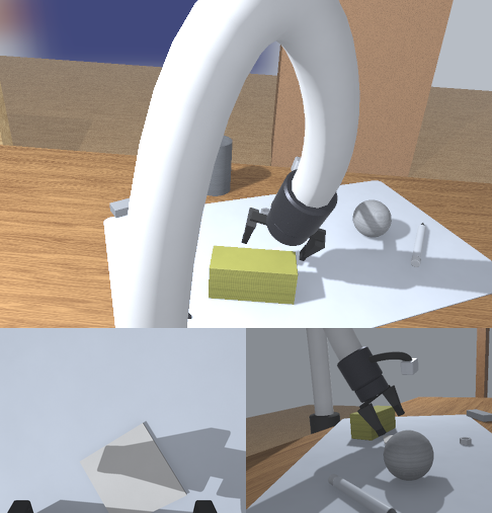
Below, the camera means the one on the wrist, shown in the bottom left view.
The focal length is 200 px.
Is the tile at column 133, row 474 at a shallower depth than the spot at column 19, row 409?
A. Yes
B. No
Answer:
A.
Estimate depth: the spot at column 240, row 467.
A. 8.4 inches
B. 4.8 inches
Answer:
B.
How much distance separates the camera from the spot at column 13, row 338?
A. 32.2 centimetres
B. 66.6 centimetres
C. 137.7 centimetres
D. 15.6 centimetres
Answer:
D.
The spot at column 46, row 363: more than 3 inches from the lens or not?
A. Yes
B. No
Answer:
A.
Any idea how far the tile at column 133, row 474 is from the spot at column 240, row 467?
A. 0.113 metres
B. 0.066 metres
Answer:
B.
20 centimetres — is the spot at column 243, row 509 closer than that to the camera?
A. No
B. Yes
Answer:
B.
